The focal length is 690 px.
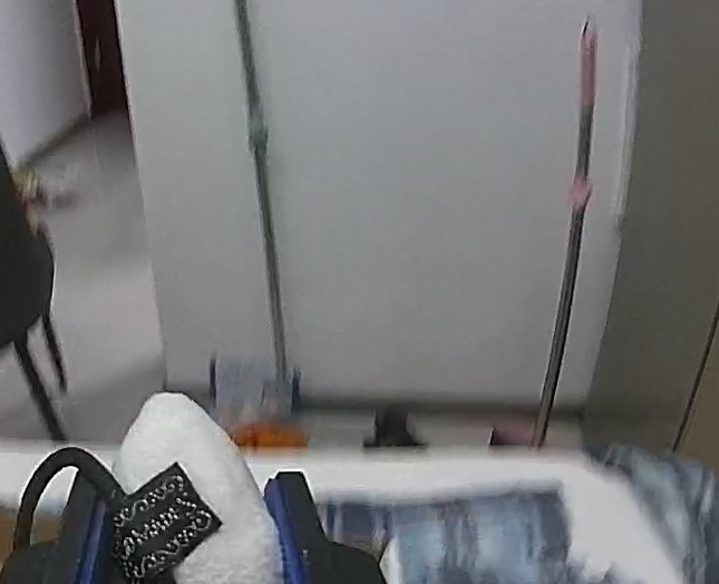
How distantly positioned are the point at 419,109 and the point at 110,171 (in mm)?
2305

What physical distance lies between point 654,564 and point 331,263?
109.3 cm

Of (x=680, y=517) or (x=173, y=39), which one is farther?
(x=173, y=39)

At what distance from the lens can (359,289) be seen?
1.39 metres

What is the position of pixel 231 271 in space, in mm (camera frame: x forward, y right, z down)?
(1386, -261, -42)

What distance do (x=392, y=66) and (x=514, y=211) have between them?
35.7 cm

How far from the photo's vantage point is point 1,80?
282.4 centimetres

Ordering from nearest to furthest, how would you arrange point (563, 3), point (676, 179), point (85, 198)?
point (676, 179)
point (563, 3)
point (85, 198)

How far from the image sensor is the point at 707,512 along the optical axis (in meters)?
0.32

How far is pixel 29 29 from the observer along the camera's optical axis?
9.996 feet

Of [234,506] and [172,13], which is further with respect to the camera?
[172,13]

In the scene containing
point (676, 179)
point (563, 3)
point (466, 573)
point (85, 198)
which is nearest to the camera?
point (466, 573)

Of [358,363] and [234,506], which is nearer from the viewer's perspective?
[234,506]

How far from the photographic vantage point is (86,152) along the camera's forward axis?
11.050 ft

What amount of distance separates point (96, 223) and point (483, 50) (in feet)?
6.31

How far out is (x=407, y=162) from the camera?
126.3 centimetres

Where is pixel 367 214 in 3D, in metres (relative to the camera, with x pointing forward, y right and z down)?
(1.314, 0.017, -0.147)

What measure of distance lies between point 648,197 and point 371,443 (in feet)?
2.50

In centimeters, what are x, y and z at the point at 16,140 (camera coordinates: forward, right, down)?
(298.3, -163.9, -76.2)

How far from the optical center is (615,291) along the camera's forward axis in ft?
4.34

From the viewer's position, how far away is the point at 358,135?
124.1 cm

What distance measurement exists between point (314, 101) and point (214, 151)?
8.47 inches

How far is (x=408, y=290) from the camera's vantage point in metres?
1.39
